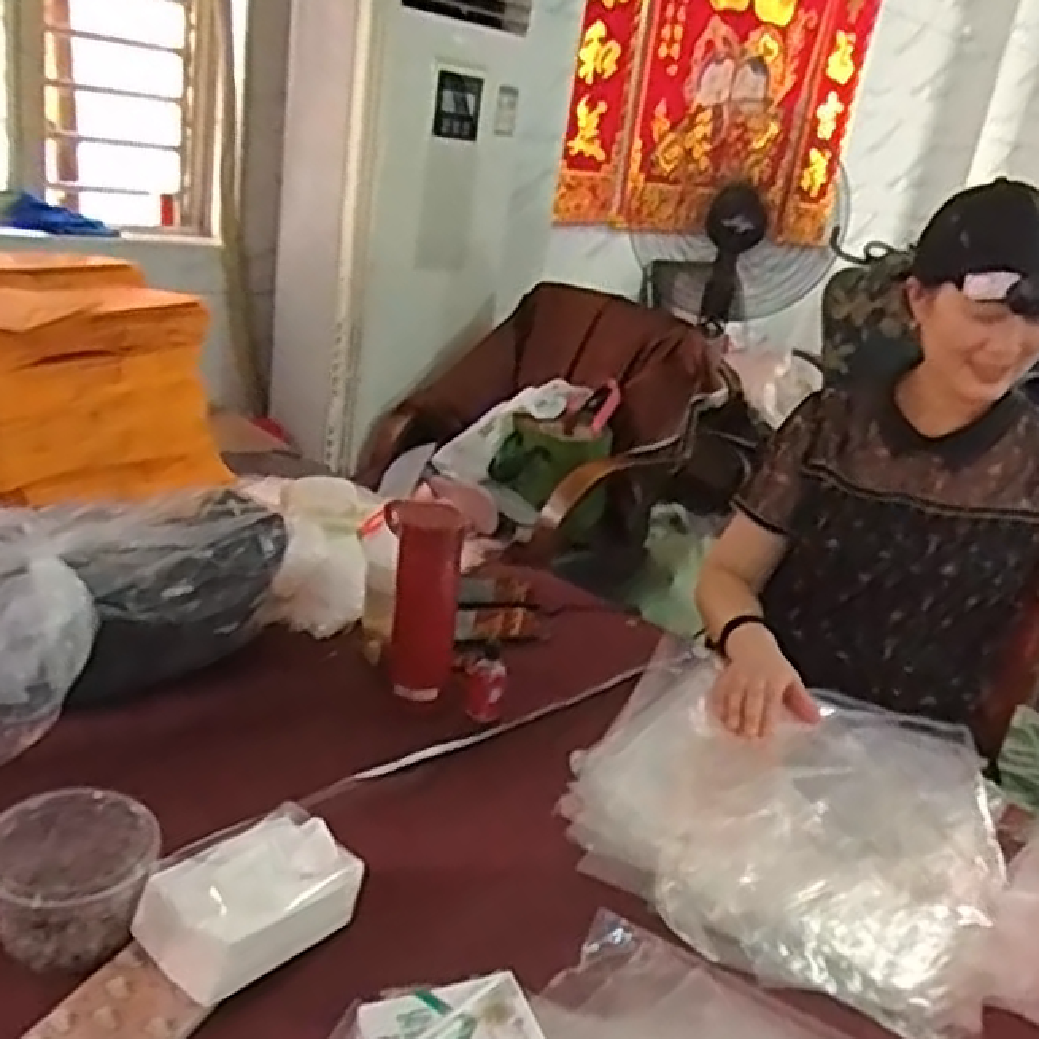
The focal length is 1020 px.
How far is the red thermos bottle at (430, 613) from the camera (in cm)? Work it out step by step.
Edges: (427, 501), (422, 701)
Physical size ~ 20.3 cm
Size in pixels = sqrt((427 - 422)**2 + (701 - 501)**2) = 200 px
Depth = focal length * physical size / size in pixels = 1020 * 20.3 / 200 = 103.5 cm
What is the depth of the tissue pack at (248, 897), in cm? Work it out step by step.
Edges: (152, 961), (343, 846)
Physical size ~ 16.1 cm
Size in pixels = sqrt((343 - 152)**2 + (961 - 846)**2) = 223 px
Depth = focal length * physical size / size in pixels = 1020 * 16.1 / 223 = 73.6 cm
